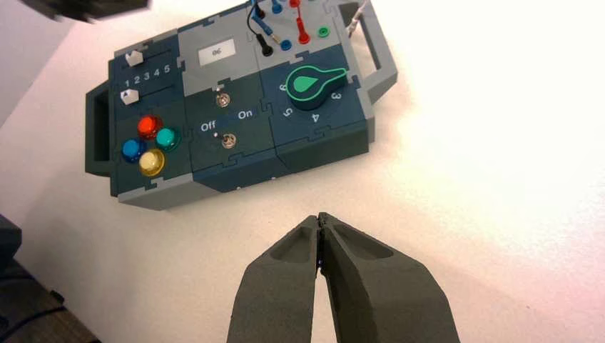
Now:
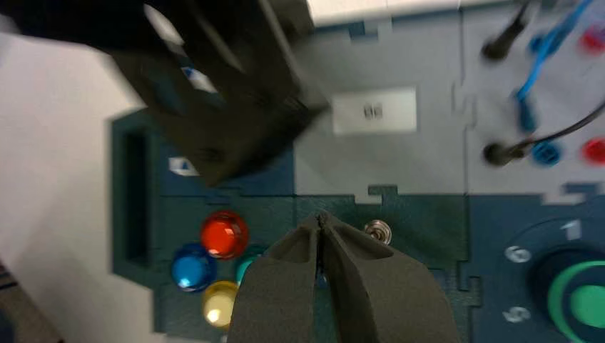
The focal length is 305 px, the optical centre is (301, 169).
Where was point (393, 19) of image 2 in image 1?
[219, 14]
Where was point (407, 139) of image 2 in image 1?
[232, 58]
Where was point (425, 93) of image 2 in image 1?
[236, 38]
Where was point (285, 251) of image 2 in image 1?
on the gripper
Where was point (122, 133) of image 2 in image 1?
[94, 99]
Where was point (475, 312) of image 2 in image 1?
[271, 118]
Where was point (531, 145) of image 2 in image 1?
[278, 44]
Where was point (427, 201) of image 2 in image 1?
[243, 79]
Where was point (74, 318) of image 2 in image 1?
[58, 266]
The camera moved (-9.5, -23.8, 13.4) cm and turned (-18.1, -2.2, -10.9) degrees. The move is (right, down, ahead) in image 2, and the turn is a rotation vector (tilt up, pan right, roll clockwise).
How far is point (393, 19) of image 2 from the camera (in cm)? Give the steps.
In image 1: (219, 14)
Lens distortion: small
Without the rotation = (219, 14) rotated by (18.1, 2.2, 10.9) degrees = (261, -150)
Parallax in y = -150 - 19 = -169 px
Pixels from centre = -150 - 169 = -319 px
Depth = (focal length * move down - pixels from centre * move ahead) / parallax = (305 * (-23.8) - (-319) * 13.4) / (-169) = (-7259 - (-4274.6)) / (-169) = -2984.4 / (-169) = 17.7 cm
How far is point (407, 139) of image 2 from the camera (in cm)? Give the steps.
In image 1: (232, 58)
Lens distortion: small
Without the rotation = (232, 58) rotated by (18.1, 2.2, 10.9) degrees = (268, -81)
Parallax in y = -81 - 139 = -220 px
Pixels from centre = -81 - 169 = -250 px
Depth = (focal length * move down - pixels from centre * move ahead) / parallax = (305 * (-23.8) - (-250) * 13.4) / (-220) = (-7259 - (-3350)) / (-220) = -3909 / (-220) = 17.8 cm
